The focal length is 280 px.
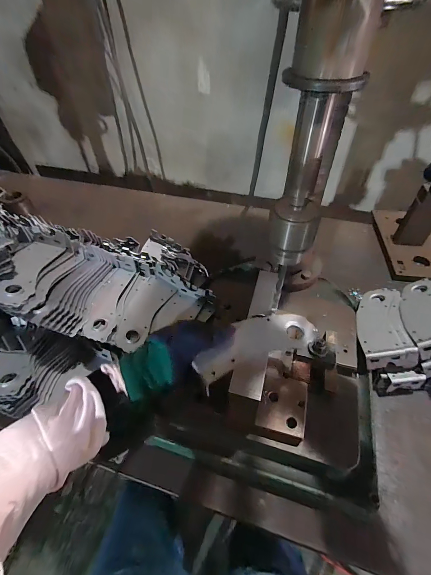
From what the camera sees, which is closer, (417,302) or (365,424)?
(365,424)

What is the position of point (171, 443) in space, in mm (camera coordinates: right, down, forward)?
(-70, 250, 449)

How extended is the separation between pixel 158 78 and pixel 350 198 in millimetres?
942

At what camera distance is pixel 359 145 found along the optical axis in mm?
1095

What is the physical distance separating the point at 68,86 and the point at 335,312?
147.5 centimetres

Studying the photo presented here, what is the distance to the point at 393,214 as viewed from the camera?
33.39 inches

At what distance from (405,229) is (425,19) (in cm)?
60.2

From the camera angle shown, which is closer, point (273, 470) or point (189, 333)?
point (189, 333)

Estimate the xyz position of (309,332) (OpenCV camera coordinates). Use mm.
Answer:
(130, 62, 387)

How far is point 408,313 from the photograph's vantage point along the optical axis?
0.53 metres

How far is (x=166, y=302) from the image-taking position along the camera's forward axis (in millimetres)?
560

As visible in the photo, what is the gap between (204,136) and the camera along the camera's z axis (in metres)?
1.23

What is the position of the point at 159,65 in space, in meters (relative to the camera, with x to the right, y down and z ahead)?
(-0.219, -0.874, 1.104)

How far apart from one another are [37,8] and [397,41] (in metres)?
1.29

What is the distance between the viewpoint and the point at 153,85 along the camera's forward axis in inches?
45.43

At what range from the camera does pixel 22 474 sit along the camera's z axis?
246 millimetres

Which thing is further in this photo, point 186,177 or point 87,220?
point 186,177

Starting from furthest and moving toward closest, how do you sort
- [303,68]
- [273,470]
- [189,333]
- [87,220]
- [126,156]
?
[126,156]
[87,220]
[273,470]
[189,333]
[303,68]

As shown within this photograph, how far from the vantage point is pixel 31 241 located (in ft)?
1.79

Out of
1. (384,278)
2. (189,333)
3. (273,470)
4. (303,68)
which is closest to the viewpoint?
(303,68)

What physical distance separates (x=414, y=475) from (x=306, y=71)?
56.5 centimetres

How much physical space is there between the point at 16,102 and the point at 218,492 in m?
1.78

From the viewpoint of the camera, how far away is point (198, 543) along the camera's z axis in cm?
94.0
